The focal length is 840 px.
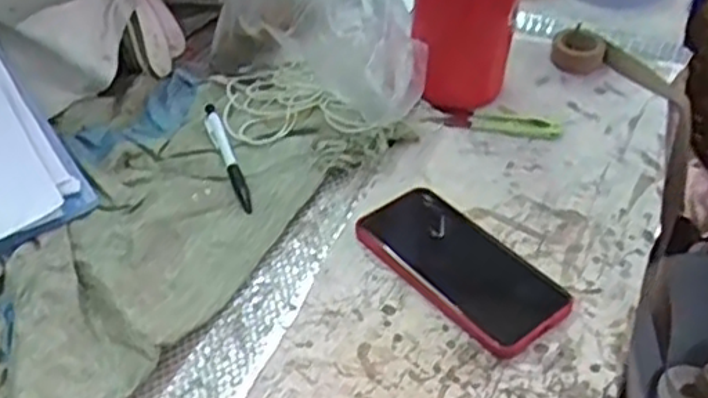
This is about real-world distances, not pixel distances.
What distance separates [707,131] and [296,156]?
610 mm

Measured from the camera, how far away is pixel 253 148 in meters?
0.713

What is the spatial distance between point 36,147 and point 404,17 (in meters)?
0.357

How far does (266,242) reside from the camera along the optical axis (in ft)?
2.092

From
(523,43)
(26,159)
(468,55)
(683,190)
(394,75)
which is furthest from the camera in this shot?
(683,190)

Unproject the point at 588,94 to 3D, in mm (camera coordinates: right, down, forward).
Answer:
(229, -102, 812)

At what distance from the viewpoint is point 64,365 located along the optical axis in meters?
0.531

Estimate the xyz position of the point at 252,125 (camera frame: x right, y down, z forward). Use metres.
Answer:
(-0.089, -0.065, 0.733)

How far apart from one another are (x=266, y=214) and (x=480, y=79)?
27.4cm

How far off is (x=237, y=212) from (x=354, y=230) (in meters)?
0.094

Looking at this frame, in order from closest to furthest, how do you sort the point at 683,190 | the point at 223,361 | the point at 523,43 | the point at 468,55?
the point at 223,361 < the point at 468,55 < the point at 523,43 < the point at 683,190

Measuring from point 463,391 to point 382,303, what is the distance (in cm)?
9.1

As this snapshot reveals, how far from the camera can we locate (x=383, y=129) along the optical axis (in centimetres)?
73.3

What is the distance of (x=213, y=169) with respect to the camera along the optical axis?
0.702m

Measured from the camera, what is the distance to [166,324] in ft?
1.858

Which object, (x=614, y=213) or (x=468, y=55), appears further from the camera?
(x=468, y=55)

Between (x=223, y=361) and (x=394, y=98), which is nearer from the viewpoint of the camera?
(x=223, y=361)

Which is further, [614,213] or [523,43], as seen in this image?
[523,43]

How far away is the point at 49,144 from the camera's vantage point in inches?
26.33

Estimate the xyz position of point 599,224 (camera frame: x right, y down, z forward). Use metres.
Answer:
(0.196, 0.020, 0.667)

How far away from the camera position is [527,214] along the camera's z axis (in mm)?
679

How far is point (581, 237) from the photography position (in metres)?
0.656
